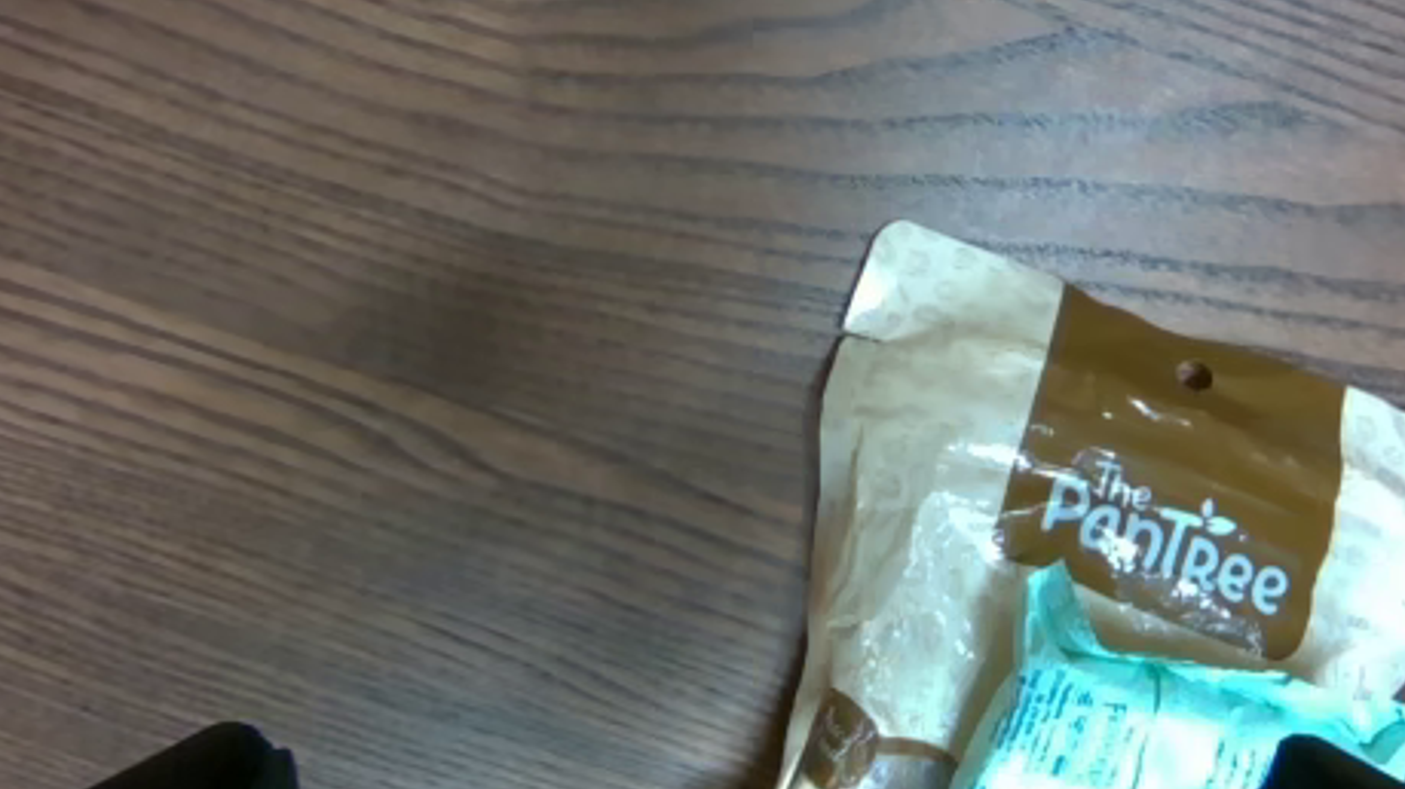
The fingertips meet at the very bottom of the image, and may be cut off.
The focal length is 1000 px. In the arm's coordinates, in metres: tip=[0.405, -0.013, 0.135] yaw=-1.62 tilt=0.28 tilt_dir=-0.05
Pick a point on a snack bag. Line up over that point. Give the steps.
Snack bag: at (1259, 512)
Going straight down, the gripper lands at: (752, 474)
Offset right in the picture ~ 0.107 m
Offset up in the picture ~ -0.002 m
Picture right, in the arm's axes = (cos(yaw), sin(yaw)) = (cos(-1.62), sin(-1.62)) = (-0.049, -0.999)
Picture up, in the arm's axes = (-sin(yaw), cos(yaw)) = (0.999, -0.049)
Move = offset right * picture right + offset up * picture up = 0.107 * (-0.049, -0.999) + (-0.002) * (0.999, -0.049) = (-0.007, -0.107) m
Goal = tip + move = (0.405, -0.013) + (-0.007, -0.107) = (0.398, -0.120) m
Distance to move = sqrt((-0.007)**2 + (-0.107)**2) = 0.107 m
Lined up already (within 0.02 m)? 0.107 >= 0.02, so no
